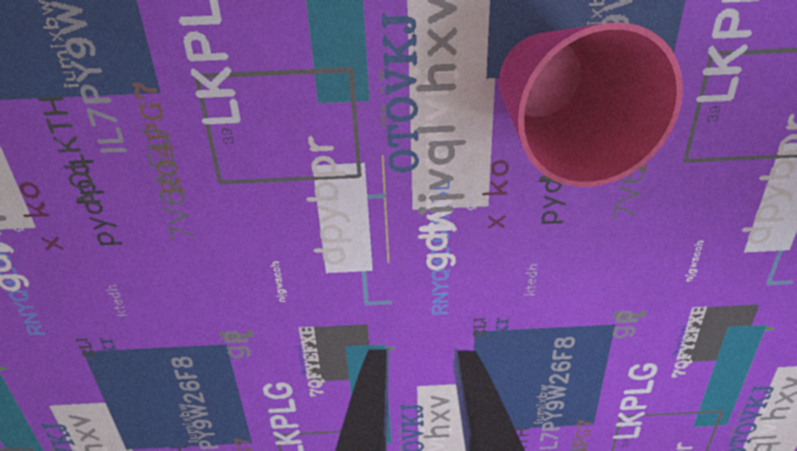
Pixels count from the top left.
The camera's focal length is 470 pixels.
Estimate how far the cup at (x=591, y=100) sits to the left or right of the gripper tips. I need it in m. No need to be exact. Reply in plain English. Measured left/right from the fingertips, the cup at (x=591, y=100) sits 0.12 meters to the right.
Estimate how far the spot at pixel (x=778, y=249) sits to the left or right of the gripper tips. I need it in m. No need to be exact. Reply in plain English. Measured left/right from the fingertips, the spot at pixel (x=778, y=249) sits 0.33 meters to the right.
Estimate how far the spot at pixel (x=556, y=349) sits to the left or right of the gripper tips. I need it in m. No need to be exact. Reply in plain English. Measured left/right from the fingertips, the spot at pixel (x=556, y=349) sits 0.15 meters to the right.
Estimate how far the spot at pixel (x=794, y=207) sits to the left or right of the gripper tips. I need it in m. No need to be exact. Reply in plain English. Measured left/right from the fingertips, the spot at pixel (x=794, y=207) sits 0.32 meters to the right.
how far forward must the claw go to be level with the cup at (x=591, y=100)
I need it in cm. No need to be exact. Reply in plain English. The gripper's remaining advance to be level with the cup at (x=591, y=100) is 22 centimeters.
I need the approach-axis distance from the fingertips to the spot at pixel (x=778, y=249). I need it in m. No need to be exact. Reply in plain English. In the pointing direction, the distance still to close between the jaws and the spot at pixel (x=778, y=249) is 0.26 meters.
